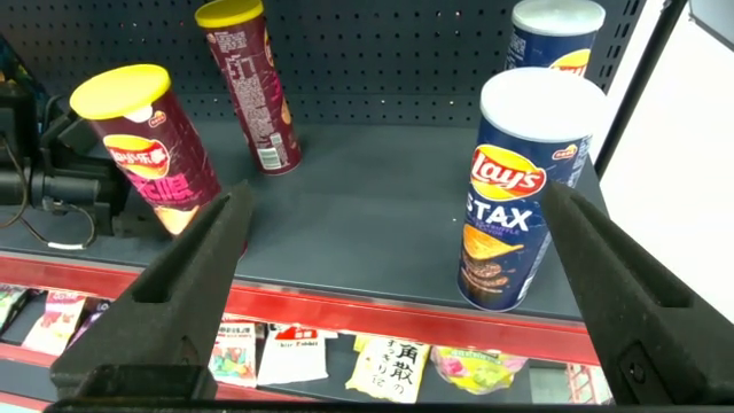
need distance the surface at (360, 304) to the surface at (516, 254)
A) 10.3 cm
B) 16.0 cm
B)
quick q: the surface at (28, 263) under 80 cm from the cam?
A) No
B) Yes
B)
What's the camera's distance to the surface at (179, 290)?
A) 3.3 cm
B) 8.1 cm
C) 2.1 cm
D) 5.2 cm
B)
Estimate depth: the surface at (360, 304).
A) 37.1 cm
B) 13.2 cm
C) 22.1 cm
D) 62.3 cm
A)
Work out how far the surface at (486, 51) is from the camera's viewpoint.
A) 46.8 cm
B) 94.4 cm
A)
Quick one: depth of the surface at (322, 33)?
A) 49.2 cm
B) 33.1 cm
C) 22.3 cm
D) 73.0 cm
A)
